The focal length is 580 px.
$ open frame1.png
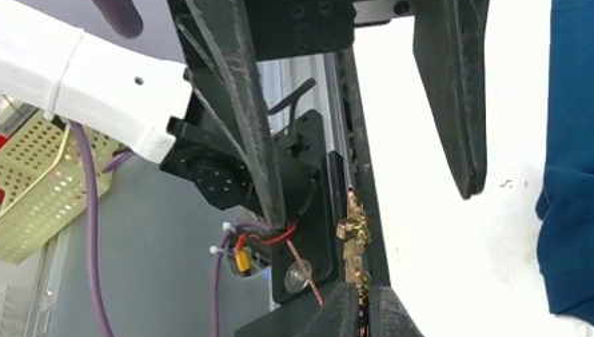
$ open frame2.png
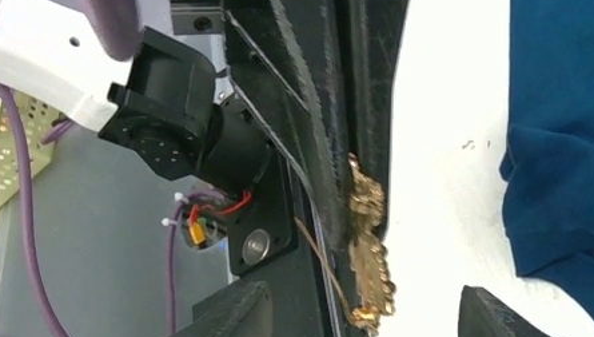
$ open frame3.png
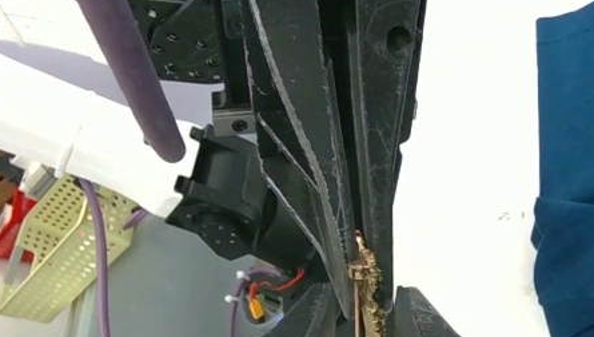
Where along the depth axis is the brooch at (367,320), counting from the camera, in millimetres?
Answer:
155 millimetres
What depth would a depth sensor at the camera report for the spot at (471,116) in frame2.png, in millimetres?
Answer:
396 millimetres
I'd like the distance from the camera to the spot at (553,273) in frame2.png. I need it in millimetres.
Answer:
305 millimetres
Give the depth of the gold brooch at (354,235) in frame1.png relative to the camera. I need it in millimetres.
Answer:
143 millimetres
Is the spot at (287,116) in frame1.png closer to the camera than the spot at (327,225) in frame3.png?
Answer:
no
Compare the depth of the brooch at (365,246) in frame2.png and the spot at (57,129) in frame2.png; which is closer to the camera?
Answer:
the brooch at (365,246) in frame2.png
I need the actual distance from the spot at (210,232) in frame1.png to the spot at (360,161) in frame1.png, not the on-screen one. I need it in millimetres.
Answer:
209 millimetres
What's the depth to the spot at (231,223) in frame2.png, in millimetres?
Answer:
519 millimetres
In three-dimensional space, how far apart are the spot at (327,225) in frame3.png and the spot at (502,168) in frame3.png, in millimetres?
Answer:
283 millimetres
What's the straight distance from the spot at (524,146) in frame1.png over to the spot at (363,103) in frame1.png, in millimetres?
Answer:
192 millimetres
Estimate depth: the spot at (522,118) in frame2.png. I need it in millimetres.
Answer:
362 millimetres
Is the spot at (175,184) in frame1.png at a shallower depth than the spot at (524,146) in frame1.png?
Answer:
no
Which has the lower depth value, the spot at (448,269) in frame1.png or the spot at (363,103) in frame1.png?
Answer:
the spot at (448,269) in frame1.png
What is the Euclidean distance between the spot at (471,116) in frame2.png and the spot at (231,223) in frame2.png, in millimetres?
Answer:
232 millimetres
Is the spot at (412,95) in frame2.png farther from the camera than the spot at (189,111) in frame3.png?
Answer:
no
